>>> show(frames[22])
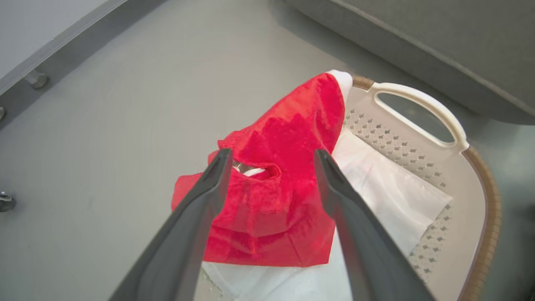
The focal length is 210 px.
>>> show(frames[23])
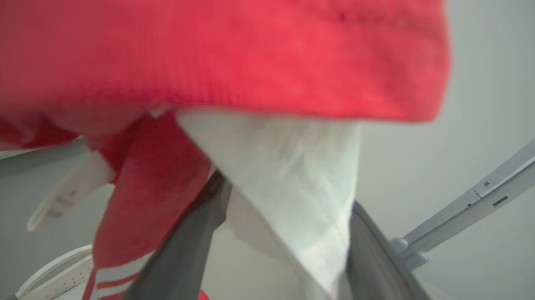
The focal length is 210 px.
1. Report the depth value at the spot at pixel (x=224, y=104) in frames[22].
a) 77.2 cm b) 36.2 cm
b) 36.2 cm
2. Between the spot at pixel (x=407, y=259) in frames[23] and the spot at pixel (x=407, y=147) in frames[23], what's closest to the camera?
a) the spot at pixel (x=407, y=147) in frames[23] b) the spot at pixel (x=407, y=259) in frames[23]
a) the spot at pixel (x=407, y=147) in frames[23]
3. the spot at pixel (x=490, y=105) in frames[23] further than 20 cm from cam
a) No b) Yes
b) Yes
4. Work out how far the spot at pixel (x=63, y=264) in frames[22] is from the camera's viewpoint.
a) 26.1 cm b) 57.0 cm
a) 26.1 cm
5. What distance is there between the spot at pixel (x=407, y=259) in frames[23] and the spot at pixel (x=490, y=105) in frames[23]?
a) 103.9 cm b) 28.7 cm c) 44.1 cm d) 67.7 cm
c) 44.1 cm
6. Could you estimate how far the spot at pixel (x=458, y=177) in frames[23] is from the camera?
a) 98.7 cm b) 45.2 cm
b) 45.2 cm
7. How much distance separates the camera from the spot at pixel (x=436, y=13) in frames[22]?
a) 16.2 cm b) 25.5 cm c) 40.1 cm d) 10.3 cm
b) 25.5 cm
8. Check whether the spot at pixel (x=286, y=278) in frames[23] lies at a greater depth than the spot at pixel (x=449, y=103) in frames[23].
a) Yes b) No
a) Yes
